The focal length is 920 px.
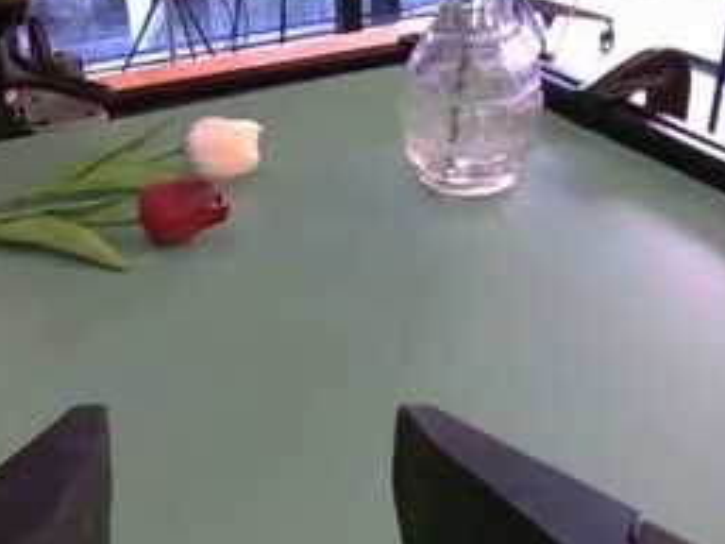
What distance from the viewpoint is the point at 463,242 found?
470mm

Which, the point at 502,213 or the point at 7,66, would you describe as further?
the point at 7,66

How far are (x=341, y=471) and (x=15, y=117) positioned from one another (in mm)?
374

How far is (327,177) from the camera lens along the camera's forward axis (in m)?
0.541

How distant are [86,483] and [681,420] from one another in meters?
0.303

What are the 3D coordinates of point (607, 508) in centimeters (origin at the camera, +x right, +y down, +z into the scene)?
(2.0, 2.0, 8.4)

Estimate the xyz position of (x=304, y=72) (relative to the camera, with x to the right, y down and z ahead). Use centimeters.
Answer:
(-4.5, -14.9, 69.8)

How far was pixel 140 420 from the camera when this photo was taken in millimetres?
343

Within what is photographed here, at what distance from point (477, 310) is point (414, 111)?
5.67 inches

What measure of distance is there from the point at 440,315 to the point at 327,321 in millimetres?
48

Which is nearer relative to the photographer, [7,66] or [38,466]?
[38,466]

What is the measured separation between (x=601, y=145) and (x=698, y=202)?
8.5 cm

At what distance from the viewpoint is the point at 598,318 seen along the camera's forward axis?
40.9 cm

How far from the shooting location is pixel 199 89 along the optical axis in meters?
0.663

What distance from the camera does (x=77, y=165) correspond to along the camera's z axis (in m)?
0.538

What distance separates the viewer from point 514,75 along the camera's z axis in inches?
19.46

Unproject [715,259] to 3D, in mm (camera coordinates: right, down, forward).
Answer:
(155, -5, 453)

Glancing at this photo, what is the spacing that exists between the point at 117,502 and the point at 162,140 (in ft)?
1.012

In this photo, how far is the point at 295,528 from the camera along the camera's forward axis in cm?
29.6

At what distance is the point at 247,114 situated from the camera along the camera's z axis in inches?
24.50

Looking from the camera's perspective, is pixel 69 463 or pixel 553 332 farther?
pixel 553 332

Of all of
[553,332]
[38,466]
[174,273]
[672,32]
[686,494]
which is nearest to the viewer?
[38,466]

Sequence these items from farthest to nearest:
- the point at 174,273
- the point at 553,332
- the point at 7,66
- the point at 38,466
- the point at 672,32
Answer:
the point at 672,32, the point at 7,66, the point at 174,273, the point at 553,332, the point at 38,466
